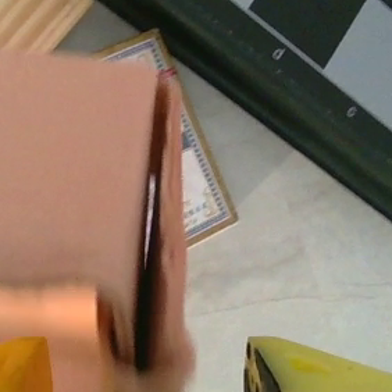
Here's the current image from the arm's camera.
the spot at pixel (302,224) or the printed card at (198,179) in front = printed card at (198,179)
more distant: the spot at pixel (345,262) or the spot at pixel (24,46) = spot at pixel (345,262)
the wooden block at (26,13) distance to camera (centimeters) = 20.4
depth of the spot at pixel (297,163) (centimeters) = 26.5
lens-to-spot at pixel (314,49) distance (centimeters) = 21.9
lens-to-spot at pixel (201,262) distance (centimeters) = 25.0
